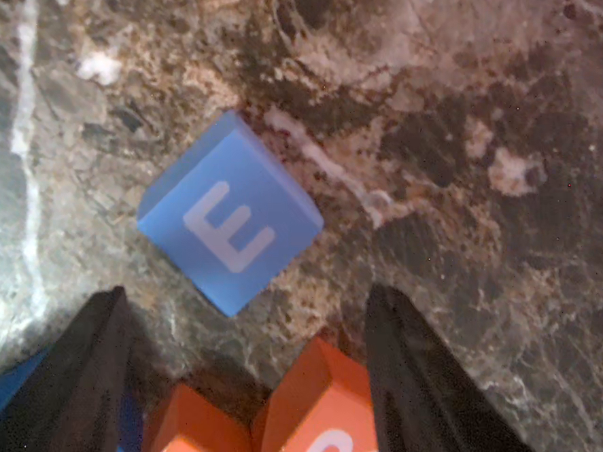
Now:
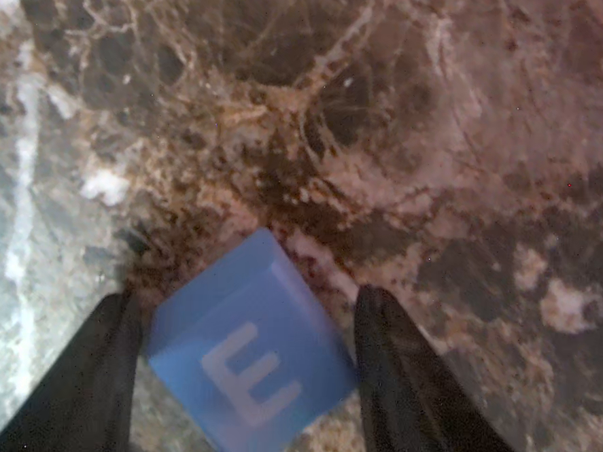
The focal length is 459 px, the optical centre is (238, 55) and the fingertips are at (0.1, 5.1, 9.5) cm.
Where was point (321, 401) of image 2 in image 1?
[292, 246]
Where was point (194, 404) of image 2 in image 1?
[182, 258]
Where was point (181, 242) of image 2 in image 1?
[170, 118]
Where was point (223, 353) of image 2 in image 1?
[202, 209]
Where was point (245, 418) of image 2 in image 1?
[227, 265]
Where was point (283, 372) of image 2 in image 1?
[256, 221]
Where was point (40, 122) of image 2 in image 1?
[38, 9]
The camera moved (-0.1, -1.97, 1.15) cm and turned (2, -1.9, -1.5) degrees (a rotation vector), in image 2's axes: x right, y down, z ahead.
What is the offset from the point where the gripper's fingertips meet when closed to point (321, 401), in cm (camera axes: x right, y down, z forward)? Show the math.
Match in image 1: (292, 246)
Lens distortion: small
Corrected for the turn = (292, 246) rotated by (-2, 1.9, 1.5) degrees = (303, 268)
Disparity in y = 268 - 401 = -133 px
Pixels from centre = 268 - 55 = 213 px
Depth = (focal length * move down - pixels from centre * move ahead) / disparity = (459 * (-1.97) - 213 * 1.15) / (-133) = (-904.23 - 244.95) / (-133) = -1149.18 / (-133) = 8.6 cm
Right of the camera: about 1.6 cm
Down from the camera: about 6.1 cm
From the fingertips = (right, down, depth) - fingertips = (1.6, 6.1, 8.6) - (0.1, 5.1, 9.5) = (1.5, 1.0, -0.9) cm
Would closing now pinch that exact spot? yes
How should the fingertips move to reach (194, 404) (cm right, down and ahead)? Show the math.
Match in image 1: (182, 258)
Lens distortion: small
Corrected for the turn = (182, 258) rotated by (-2, 1.9, 1.5) degrees = (191, 275)
Disparity in y = 275 - 404 = -129 px
Pixels from centre = 275 - 55 = 220 px
Depth = (focal length * move down - pixels from centre * move ahead) / disparity = (459 * (-1.97) - 220 * 1.15) / (-129) = (-904.23 - 253) / (-129) = -1157.23 / (-129) = 9.0 cm
Right of the camera: about -0.9 cm
Down from the camera: about 6.4 cm
From the fingertips = (right, down, depth) - fingertips = (-0.9, 6.4, 9.0) - (0.1, 5.1, 9.5) = (-1.0, 1.3, -0.5) cm
Would closing now pinch that exact spot? yes
